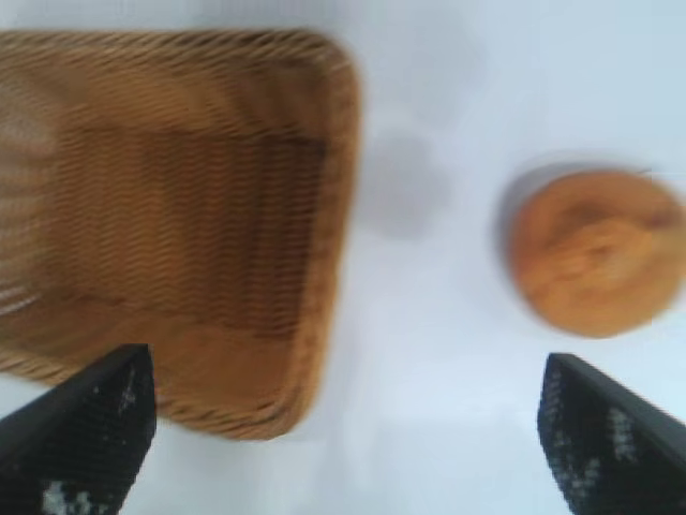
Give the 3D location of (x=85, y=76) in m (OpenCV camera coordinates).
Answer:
(-0.150, -0.100, 0.322)

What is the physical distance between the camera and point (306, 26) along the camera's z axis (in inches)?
13.70

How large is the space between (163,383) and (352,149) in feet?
0.540

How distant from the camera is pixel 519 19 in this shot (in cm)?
30.9

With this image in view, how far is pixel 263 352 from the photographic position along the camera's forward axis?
339 millimetres

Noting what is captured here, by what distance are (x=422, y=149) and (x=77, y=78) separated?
210 mm

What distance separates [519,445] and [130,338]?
0.242m

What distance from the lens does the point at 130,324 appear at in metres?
0.364

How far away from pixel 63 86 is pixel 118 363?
0.298m

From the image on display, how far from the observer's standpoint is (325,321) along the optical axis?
0.255 meters

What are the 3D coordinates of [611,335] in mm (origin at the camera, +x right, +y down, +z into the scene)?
(140, 46, 282)

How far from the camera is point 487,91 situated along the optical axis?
0.313 m

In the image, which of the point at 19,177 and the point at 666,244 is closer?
the point at 666,244

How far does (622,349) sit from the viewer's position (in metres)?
0.287

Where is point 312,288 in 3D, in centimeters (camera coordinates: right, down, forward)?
(-1.3, 1.9, 25.1)

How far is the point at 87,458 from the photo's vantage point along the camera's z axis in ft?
0.303

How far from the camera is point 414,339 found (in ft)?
1.057

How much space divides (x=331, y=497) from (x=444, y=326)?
12.7 centimetres

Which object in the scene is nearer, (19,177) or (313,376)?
(313,376)

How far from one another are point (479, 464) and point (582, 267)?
0.123 metres
